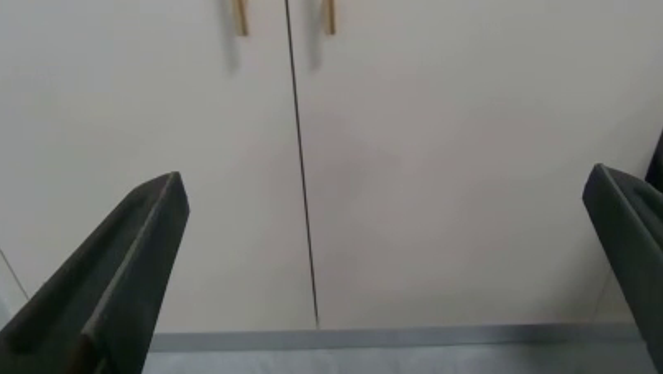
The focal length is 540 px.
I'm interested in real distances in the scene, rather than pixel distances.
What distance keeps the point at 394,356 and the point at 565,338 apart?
28.7 cm

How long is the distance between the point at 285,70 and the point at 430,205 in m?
0.241

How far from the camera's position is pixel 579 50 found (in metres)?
0.541

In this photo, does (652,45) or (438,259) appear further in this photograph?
(438,259)

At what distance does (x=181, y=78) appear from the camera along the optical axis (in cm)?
56.5

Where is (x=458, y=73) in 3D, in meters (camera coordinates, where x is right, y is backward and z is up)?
(0.132, -0.557, 0.117)

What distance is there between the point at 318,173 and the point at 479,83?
0.205 meters

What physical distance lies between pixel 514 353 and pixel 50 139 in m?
0.735

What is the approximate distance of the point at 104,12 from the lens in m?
0.526

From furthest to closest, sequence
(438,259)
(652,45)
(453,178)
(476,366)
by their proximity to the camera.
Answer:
(476,366) → (438,259) → (453,178) → (652,45)

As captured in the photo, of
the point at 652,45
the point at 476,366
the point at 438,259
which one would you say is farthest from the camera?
the point at 476,366

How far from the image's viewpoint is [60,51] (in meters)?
0.549

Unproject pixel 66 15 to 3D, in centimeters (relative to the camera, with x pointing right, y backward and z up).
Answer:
(-25.1, -52.8, 16.3)

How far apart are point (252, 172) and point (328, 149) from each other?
0.093m

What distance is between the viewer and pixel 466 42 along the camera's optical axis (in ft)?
1.764

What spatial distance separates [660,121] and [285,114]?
16.32 inches

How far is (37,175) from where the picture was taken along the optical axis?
0.637 m

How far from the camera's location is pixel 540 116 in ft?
1.921

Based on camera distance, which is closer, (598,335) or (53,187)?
(53,187)

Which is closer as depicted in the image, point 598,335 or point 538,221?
point 538,221

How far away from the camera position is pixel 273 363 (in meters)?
0.867

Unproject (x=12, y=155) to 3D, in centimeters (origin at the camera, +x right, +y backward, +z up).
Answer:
(-35.9, -62.1, 3.5)

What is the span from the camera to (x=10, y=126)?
1.969 feet
